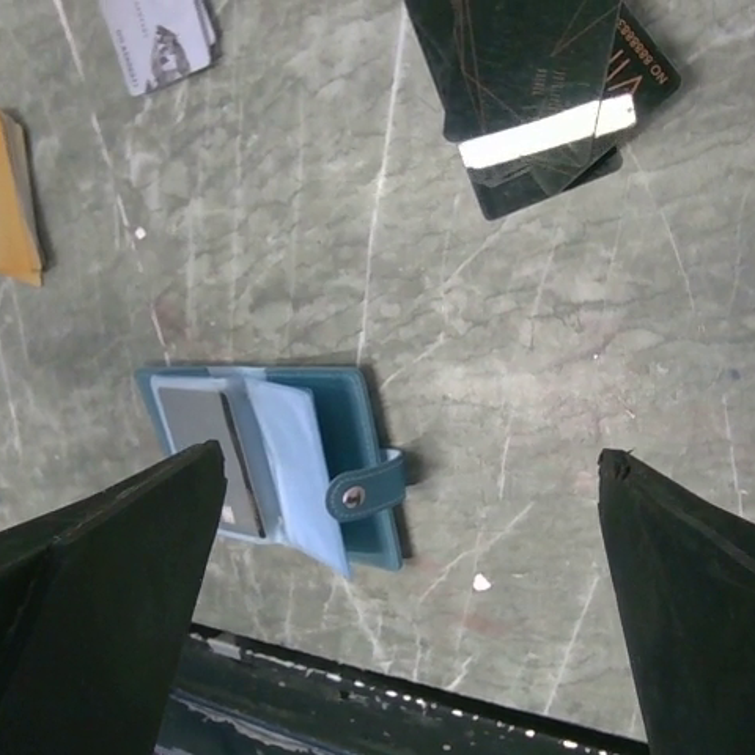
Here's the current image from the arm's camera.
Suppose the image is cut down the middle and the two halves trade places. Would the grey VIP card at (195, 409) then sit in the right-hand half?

yes

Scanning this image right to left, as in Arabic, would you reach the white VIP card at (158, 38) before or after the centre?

after

